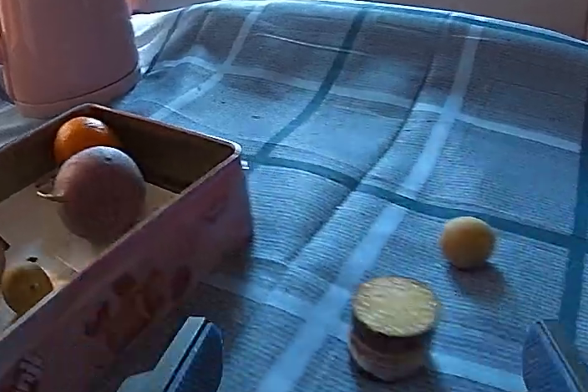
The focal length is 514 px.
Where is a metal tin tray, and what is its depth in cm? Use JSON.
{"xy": [165, 251], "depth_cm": 21.2}
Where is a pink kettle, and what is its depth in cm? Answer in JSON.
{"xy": [39, 0], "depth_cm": 35.6}
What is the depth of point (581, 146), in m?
0.346
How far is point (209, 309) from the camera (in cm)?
22.4
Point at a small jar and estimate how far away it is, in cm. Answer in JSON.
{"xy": [394, 326], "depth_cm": 18.3}
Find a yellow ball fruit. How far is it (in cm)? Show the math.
Location: (467, 242)
Opposite edges: (458, 270), (475, 217)
Span in the image = sqrt((475 - 458)^2 + (270 - 217)^2) = 56 px
True span ≈ 2.7 cm
Distance from the camera = focal length * true span / span in the image = 514 * 2.7 / 56 = 24.8 cm
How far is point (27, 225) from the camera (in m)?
0.262
